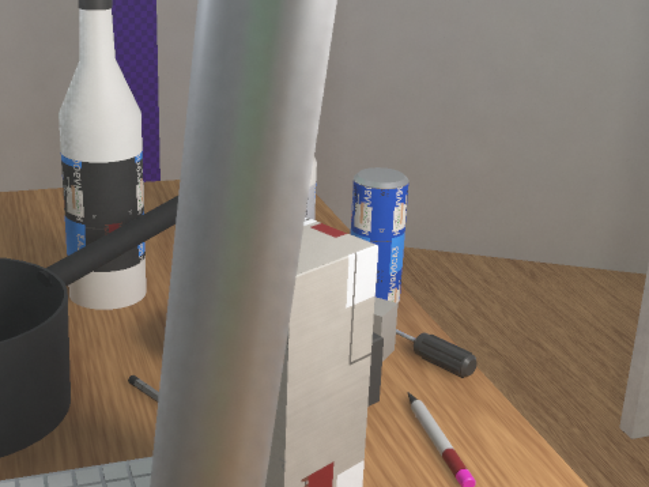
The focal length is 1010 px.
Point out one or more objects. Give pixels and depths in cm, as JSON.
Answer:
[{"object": "can", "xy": [383, 223], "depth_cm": 95.7}, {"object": "pen", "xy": [442, 444], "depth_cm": 77.0}, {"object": "bottle", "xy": [101, 158], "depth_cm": 91.6}]

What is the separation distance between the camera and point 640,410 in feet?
7.88

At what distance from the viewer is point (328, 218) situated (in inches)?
48.24

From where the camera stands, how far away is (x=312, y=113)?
1.093 feet

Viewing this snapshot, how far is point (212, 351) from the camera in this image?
35.3 centimetres

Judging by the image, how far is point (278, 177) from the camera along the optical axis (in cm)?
33.2

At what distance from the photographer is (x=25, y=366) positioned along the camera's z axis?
733mm

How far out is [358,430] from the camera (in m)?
0.65
